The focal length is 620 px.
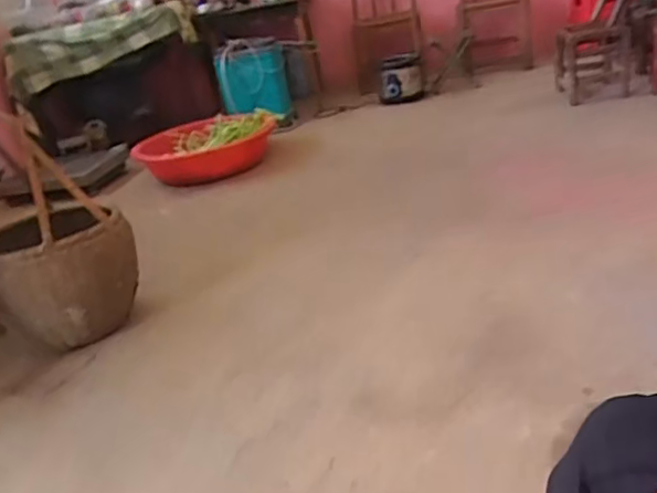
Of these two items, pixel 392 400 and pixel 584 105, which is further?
pixel 584 105

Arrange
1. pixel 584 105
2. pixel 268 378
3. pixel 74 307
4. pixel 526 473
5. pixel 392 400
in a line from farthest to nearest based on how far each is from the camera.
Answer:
pixel 584 105 → pixel 74 307 → pixel 268 378 → pixel 392 400 → pixel 526 473

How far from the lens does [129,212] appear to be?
7.615 feet

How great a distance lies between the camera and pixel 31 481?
1178mm

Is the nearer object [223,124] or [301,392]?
[301,392]

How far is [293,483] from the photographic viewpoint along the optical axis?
3.463ft

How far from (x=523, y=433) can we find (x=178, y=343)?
816 mm

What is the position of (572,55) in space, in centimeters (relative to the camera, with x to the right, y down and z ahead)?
(99.8, -77.9, 252.8)

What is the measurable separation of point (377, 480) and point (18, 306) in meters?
0.913

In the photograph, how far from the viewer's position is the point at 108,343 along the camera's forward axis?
1.529 meters

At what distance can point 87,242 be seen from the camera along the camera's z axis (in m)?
1.416

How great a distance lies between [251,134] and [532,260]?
1.412m

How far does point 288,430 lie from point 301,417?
1.50 inches

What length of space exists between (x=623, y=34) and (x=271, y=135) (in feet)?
4.953

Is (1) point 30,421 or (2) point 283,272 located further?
(2) point 283,272

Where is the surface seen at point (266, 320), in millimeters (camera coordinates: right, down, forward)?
(-151, 180, 1522)

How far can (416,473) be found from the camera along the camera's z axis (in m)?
1.013

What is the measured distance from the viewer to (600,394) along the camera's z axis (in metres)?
1.086

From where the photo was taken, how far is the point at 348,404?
119.3 centimetres

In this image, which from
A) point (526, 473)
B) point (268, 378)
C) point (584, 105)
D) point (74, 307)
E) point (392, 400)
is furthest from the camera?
point (584, 105)

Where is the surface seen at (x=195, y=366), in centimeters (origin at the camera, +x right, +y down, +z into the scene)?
(-30.7, 27.8, 144.3)

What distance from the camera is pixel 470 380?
1193 millimetres

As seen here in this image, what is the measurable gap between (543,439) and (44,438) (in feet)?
3.129
